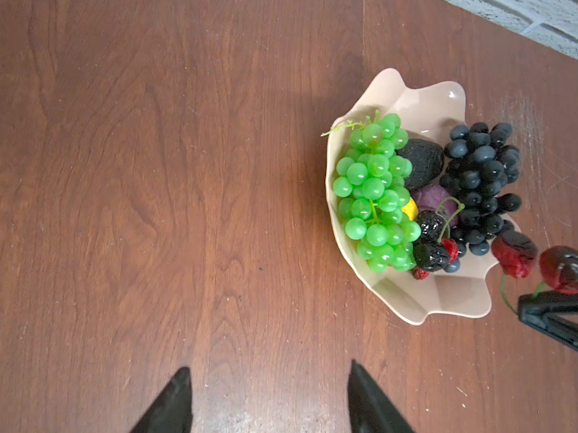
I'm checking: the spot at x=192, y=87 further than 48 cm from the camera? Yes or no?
No
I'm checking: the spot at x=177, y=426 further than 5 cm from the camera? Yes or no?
Yes
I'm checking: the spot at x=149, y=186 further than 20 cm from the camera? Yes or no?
Yes
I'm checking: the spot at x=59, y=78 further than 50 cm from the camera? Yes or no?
No
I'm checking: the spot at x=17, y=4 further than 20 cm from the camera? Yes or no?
Yes
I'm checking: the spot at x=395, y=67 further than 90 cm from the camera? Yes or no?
No
